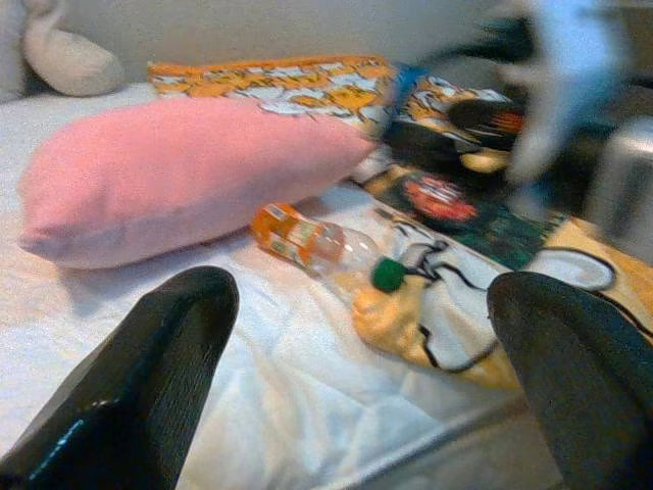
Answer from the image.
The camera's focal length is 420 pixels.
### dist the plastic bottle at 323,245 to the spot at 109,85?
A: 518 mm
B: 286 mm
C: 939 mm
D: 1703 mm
C

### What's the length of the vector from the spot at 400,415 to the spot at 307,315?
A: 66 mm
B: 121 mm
B

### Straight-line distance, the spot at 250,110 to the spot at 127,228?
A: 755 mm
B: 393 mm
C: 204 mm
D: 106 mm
C

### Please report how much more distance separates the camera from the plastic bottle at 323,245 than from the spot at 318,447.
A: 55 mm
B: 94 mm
B

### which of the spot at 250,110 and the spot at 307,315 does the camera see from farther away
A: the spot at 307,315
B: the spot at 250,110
B

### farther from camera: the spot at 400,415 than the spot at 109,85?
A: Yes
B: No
B

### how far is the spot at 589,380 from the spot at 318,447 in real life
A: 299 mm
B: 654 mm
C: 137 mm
A

